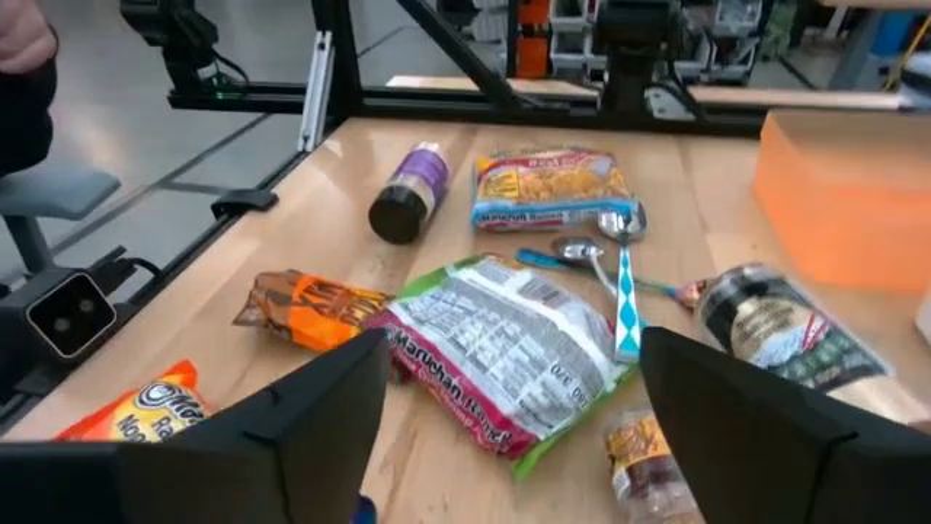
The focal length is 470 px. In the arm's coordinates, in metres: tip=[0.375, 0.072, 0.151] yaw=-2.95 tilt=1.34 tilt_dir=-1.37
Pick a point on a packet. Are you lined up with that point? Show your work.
Packet: at (312, 307)
Where the gripper would land if lowered vertically: below the picture
Gap right in the picture ≈ -0.117 m
Gap up in the picture ≈ 0.158 m
Picture right, in the arm's axes = (cos(yaw), sin(yaw)) = (cos(-2.95), sin(-2.95)) = (-0.982, -0.190)
Picture up, in the arm's axes = (-sin(yaw), cos(yaw)) = (0.190, -0.982)
Move = gap right × picture right + gap up × picture up = -0.117 × (-0.982, -0.190) + 0.158 × (0.190, -0.982) = (0.145, -0.133) m
New position = tip + move = (0.375, 0.072) + (0.145, -0.133) = (0.520, -0.061) m
Distance to move = √(0.145² + (-0.133)²) = 0.197 m
Lined up (within 0.02 m)? 0.197 ≥ 0.02, so no
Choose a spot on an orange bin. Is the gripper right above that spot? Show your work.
Orange bin: at (809, 175)
Where the gripper would land if lowered vertically: below the picture
Gap right in the picture ≈ 0.240 m
Gap up in the picture ≈ 0.244 m
Picture right, in the arm's axes = (cos(yaw), sin(yaw)) = (cos(-2.95), sin(-2.95)) = (-0.982, -0.190)
Picture up, in the arm's axes = (-sin(yaw), cos(yaw)) = (0.190, -0.982)
Move = gap right × picture right + gap up × picture up = 0.240 × (-0.982, -0.190) + 0.244 × (0.190, -0.982) = (-0.189, -0.285) m
New position = tip + move = (0.375, 0.072) + (-0.189, -0.285) = (0.186, -0.213) m
Distance to move = √((-0.189)² + (-0.285)²) = 0.342 m
Lined up (within 0.02 m)? 0.342 ≥ 0.02, so no
